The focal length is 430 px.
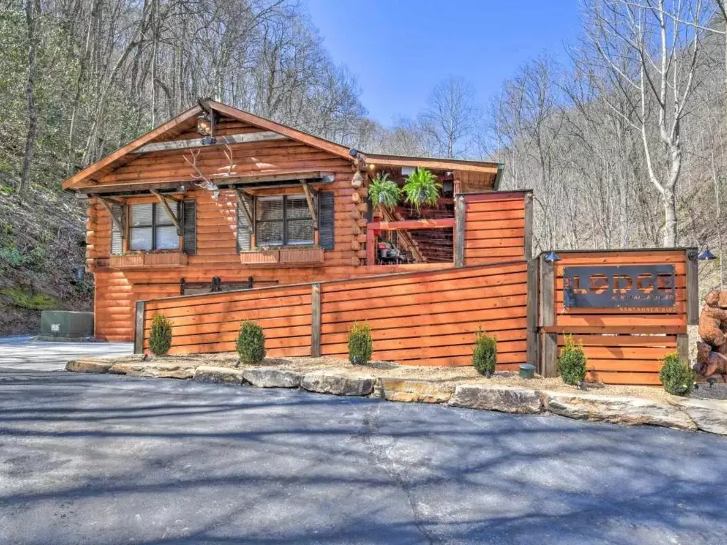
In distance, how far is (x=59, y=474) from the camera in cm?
314

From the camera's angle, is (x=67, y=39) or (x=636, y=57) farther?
(x=67, y=39)

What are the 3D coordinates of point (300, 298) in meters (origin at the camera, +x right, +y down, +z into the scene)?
(-1.07, 0.44, 7.30)

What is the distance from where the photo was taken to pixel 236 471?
3.33m

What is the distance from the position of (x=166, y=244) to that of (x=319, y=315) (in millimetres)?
6689

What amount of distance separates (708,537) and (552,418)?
6.67 feet

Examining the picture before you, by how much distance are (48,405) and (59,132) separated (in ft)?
63.4

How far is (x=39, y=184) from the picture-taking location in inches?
713

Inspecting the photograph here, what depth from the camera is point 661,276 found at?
5486 mm

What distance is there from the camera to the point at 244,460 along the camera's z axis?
3.54m

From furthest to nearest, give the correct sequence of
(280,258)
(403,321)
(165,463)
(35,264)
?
(35,264) → (280,258) → (403,321) → (165,463)

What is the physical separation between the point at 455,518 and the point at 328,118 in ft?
96.6

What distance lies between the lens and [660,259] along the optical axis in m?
5.50

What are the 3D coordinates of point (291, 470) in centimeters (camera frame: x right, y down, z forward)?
(-56, 155, 339)

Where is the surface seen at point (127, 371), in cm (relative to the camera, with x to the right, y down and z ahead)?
(-362, 152, 666)

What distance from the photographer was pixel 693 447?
4163 mm

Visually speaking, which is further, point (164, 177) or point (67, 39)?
point (67, 39)

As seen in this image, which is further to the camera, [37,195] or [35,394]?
[37,195]

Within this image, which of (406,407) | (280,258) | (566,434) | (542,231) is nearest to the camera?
(566,434)

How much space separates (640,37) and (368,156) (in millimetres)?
10570

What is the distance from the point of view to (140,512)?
8.83 ft

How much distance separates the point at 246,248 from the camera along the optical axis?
36.5 ft

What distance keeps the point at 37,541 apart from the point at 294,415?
8.41 feet
